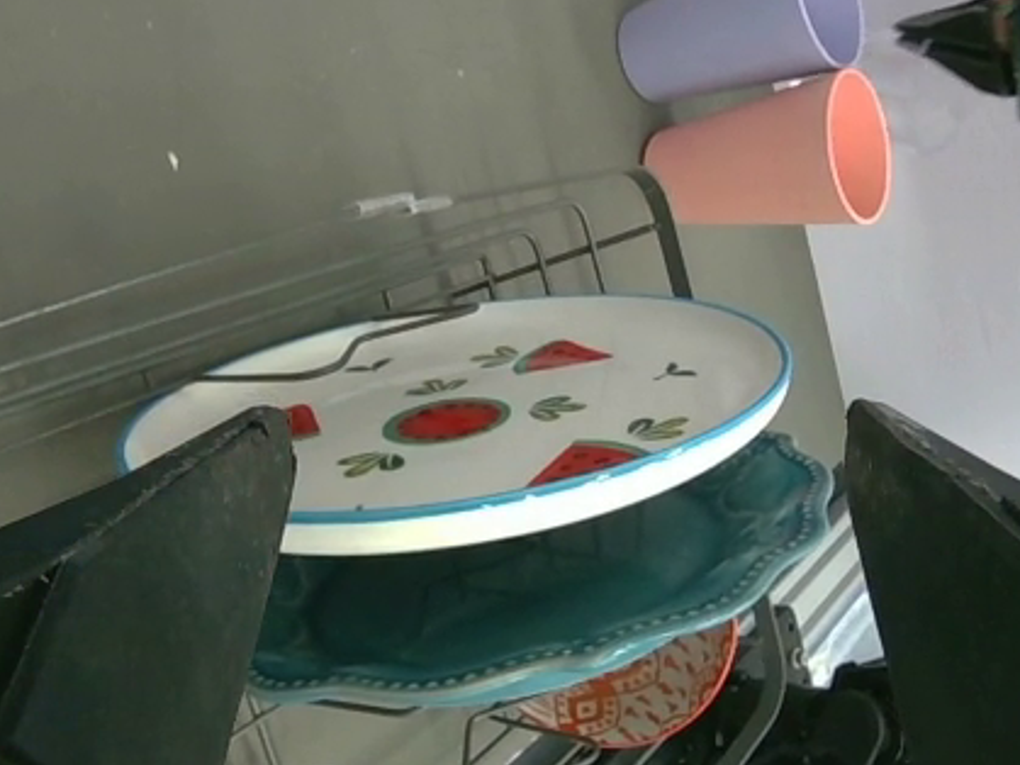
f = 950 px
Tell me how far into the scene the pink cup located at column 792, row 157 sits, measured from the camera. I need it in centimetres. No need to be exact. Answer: Around 51 cm.
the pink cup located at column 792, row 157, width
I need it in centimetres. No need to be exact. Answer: Around 7 cm.
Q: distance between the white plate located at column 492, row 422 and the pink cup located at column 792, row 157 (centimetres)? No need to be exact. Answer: Around 29 cm.
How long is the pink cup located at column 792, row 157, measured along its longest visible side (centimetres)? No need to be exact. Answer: Around 13 cm.
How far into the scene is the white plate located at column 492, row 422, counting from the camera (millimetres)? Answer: Around 294 mm.
